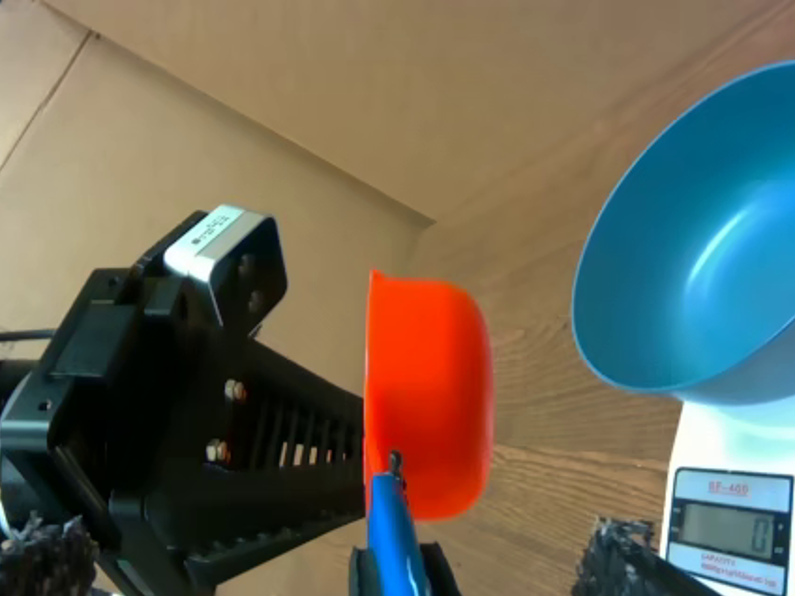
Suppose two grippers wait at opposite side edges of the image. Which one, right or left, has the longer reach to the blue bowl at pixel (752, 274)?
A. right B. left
B. left
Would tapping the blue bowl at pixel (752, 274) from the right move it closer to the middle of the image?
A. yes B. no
A. yes
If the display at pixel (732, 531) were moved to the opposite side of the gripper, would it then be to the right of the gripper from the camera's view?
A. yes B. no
B. no
